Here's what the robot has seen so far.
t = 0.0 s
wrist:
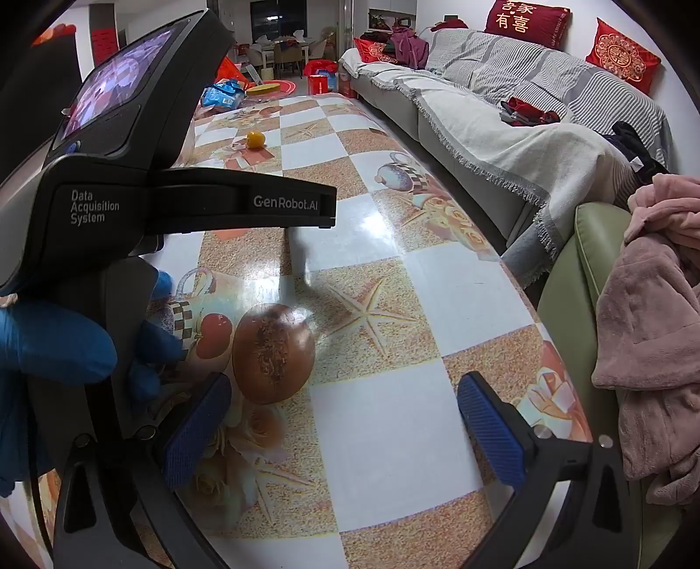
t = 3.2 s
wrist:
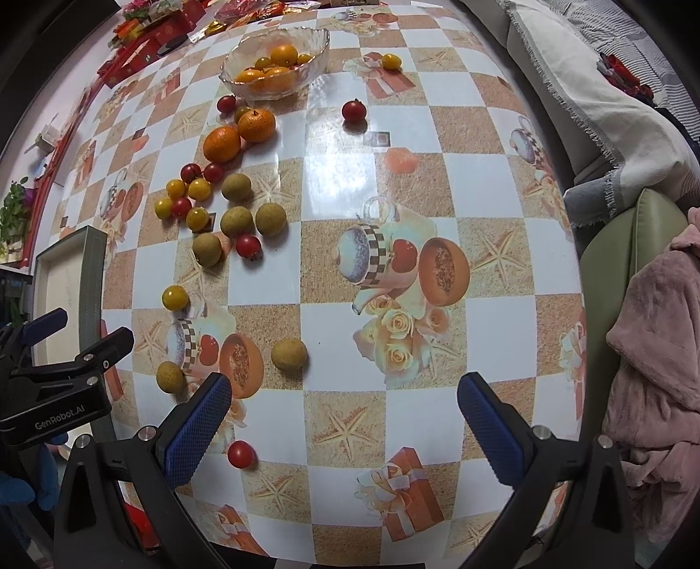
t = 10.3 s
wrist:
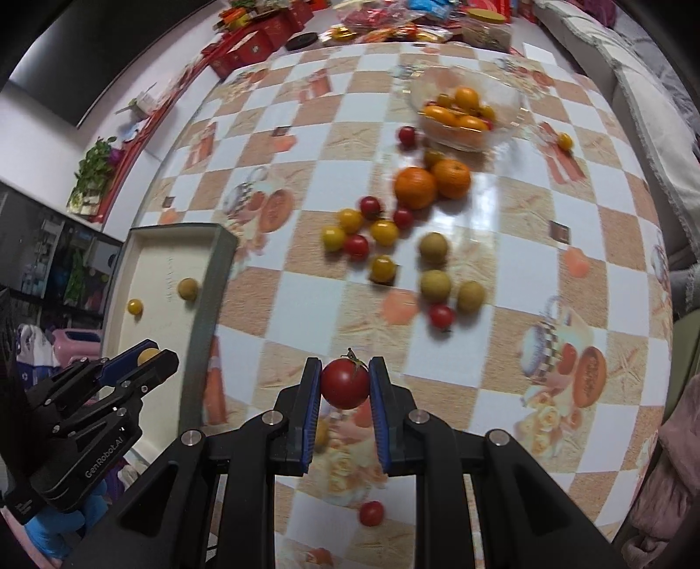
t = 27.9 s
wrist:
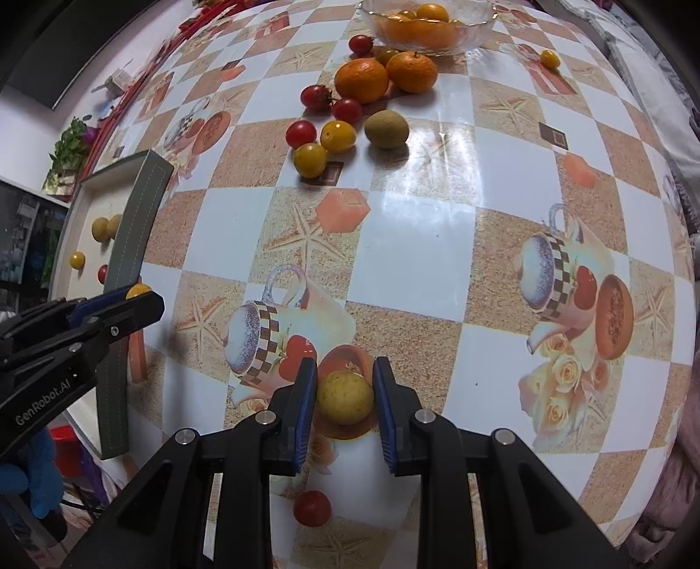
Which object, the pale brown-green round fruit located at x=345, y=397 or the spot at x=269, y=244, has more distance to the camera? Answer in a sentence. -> Comparing the spot at x=269, y=244 and the pale brown-green round fruit located at x=345, y=397, the more distant object is the spot at x=269, y=244.
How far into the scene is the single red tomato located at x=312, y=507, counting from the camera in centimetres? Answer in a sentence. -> The distance from the camera to the single red tomato located at x=312, y=507 comes out to 11.6 centimeters.
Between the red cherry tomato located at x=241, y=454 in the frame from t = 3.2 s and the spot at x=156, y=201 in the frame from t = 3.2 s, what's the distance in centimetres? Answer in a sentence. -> The Euclidean distance from the red cherry tomato located at x=241, y=454 in the frame from t = 3.2 s to the spot at x=156, y=201 in the frame from t = 3.2 s measures 24.6 centimeters.
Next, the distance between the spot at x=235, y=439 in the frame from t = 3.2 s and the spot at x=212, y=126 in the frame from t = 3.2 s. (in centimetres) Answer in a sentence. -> The distance from the spot at x=235, y=439 in the frame from t = 3.2 s to the spot at x=212, y=126 in the frame from t = 3.2 s is 32.5 centimeters.
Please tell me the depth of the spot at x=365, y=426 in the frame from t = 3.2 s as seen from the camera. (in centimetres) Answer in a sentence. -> Relative to the camera, the spot at x=365, y=426 in the frame from t = 3.2 s sits at a depth of 18.7 centimeters.
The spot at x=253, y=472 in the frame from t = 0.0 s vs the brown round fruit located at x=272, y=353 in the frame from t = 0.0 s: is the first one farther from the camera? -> No.
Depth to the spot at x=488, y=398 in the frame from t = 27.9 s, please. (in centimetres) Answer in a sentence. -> The spot at x=488, y=398 in the frame from t = 27.9 s is at a depth of 11.9 centimeters.
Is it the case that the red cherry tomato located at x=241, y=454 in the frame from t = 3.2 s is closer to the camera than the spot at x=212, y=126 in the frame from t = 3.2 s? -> Yes.
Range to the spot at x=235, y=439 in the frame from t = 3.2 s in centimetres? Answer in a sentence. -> The spot at x=235, y=439 in the frame from t = 3.2 s appears at a camera distance of 19.4 centimeters.
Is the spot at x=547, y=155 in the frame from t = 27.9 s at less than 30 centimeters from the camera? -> Yes.
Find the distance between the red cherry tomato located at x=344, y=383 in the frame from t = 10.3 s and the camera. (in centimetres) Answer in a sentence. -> The range from the camera to the red cherry tomato located at x=344, y=383 in the frame from t = 10.3 s is 10.2 centimeters.
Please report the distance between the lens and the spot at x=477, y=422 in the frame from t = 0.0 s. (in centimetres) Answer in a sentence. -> Looking through the camera, the spot at x=477, y=422 in the frame from t = 0.0 s is about 8.4 centimeters away.
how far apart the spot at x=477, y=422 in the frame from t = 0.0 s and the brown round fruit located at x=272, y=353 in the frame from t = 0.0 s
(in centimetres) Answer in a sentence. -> Going straight from the spot at x=477, y=422 in the frame from t = 0.0 s to the brown round fruit located at x=272, y=353 in the frame from t = 0.0 s covers 9.3 centimeters.
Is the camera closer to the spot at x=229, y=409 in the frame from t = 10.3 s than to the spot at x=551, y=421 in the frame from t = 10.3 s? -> No.
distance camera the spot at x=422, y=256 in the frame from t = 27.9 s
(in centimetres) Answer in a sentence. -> The distance from the camera to the spot at x=422, y=256 in the frame from t = 27.9 s comes out to 13.7 centimeters.
